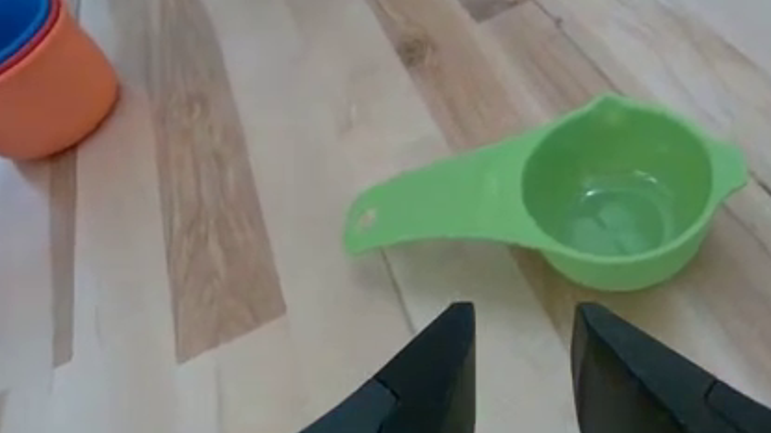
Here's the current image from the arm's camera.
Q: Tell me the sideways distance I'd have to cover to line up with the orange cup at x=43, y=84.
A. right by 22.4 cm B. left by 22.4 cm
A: B.
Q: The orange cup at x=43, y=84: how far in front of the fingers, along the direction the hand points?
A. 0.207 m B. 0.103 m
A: A.
